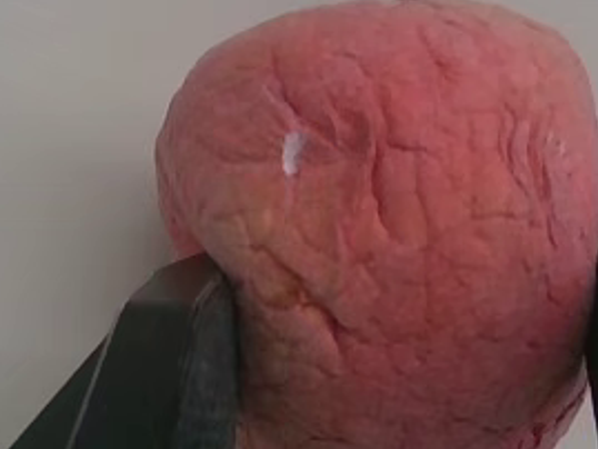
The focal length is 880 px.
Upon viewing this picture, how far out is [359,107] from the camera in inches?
3.26

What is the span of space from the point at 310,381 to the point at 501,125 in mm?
31

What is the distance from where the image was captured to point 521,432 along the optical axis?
0.299 ft

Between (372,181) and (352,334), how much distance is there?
0.047ft

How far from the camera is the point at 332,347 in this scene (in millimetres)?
83

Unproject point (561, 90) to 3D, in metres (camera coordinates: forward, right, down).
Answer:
(0.089, 0.027, -0.014)

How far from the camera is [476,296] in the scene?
81 millimetres

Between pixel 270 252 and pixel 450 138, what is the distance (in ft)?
0.066

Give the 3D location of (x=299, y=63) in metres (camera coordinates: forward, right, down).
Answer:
(0.087, 0.000, -0.016)

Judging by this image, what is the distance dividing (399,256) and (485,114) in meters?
0.016

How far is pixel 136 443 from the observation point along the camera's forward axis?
6.5 centimetres

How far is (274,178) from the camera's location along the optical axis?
8.4 cm

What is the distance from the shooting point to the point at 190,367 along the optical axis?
7.1cm

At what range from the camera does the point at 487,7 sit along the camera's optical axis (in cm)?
9.6

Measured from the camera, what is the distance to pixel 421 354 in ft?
0.270

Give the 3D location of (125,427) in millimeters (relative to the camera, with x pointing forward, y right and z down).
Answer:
(66, -13, 15)

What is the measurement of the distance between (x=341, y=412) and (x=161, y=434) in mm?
25
